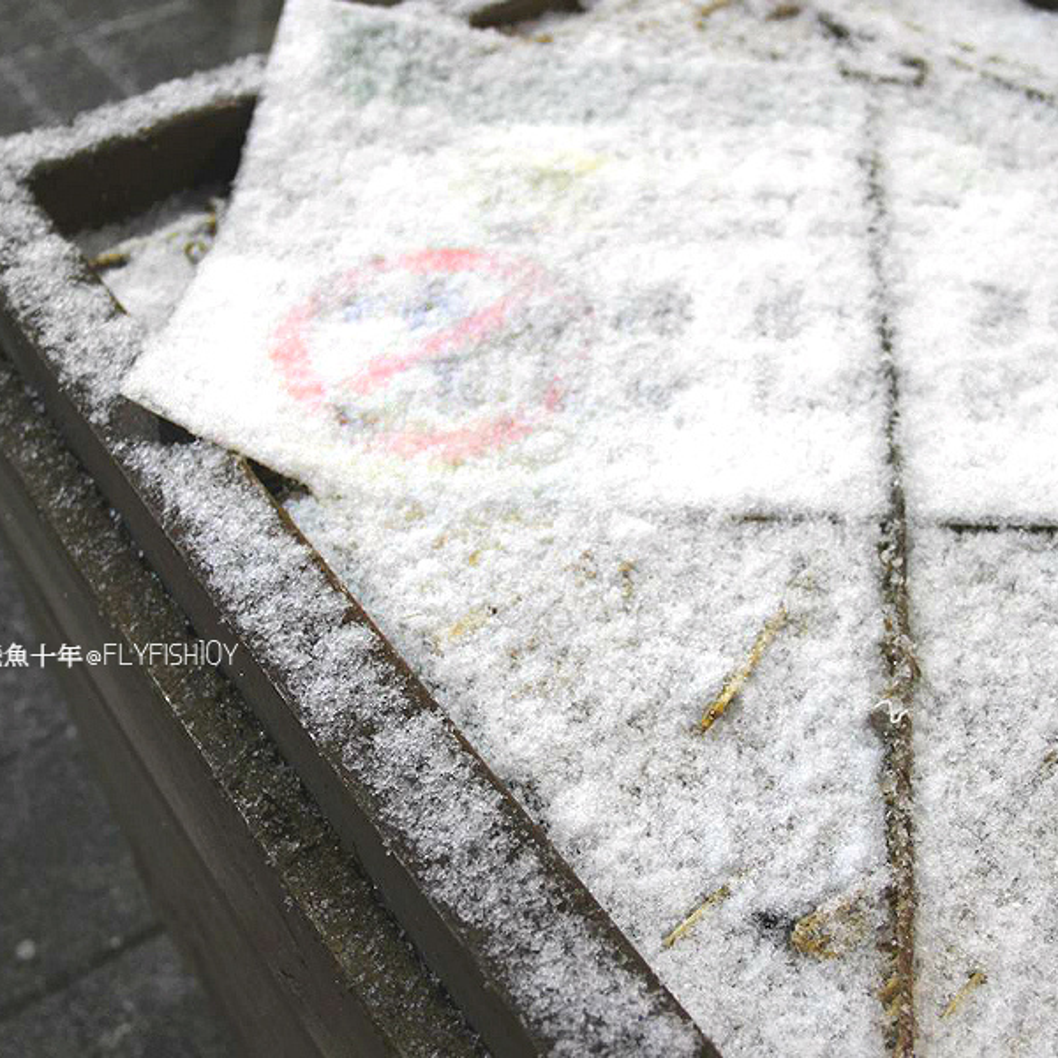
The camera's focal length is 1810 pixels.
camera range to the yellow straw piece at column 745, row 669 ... 55.2 centimetres
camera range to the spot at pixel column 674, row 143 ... 70.0 centimetres
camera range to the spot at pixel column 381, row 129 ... 68.8 centimetres
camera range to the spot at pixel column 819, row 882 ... 51.5 centimetres
